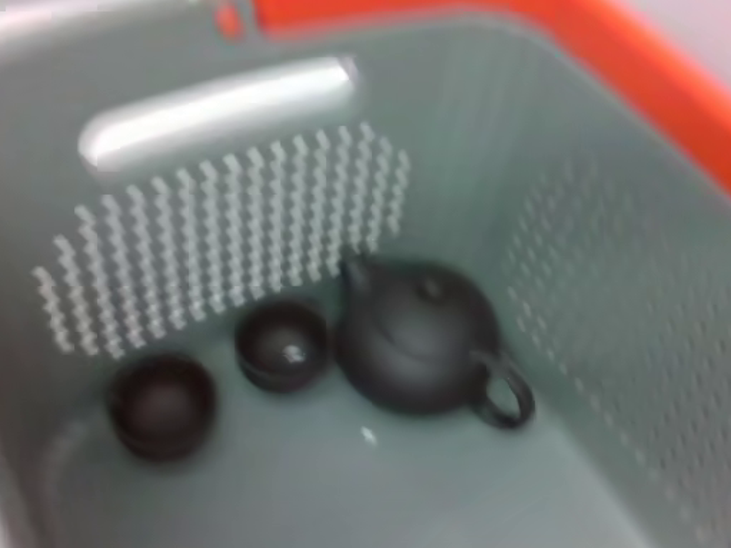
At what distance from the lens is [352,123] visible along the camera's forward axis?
37.3cm

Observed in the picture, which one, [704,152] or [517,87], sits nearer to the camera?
[704,152]

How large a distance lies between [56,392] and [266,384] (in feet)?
0.307

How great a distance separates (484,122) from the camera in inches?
14.91

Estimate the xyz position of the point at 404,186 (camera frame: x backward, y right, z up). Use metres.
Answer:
(-0.412, 0.018, 0.042)

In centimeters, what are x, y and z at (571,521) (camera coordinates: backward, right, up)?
(-40.6, 9.6, -11.6)

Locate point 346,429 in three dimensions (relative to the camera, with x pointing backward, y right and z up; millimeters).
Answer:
(-420, -9, -76)

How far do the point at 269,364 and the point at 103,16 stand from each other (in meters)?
0.194

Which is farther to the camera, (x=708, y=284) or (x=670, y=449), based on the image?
(x=670, y=449)

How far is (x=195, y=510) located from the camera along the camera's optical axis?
38.8cm

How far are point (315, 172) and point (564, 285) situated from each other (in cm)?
12.2

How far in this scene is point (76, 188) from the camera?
0.321 meters

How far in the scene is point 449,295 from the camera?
1.344ft

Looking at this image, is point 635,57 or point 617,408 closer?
point 635,57

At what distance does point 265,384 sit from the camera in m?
0.417

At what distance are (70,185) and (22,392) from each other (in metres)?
0.100

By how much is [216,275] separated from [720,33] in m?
0.237

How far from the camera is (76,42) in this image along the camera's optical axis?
10.94 inches

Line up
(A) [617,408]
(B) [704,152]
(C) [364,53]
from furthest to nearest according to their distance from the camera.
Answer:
(A) [617,408], (C) [364,53], (B) [704,152]

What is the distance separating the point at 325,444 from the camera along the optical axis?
1.360 ft

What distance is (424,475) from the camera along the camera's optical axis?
0.411 metres

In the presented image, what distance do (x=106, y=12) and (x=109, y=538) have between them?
0.726 feet

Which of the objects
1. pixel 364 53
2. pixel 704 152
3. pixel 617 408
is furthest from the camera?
pixel 617 408
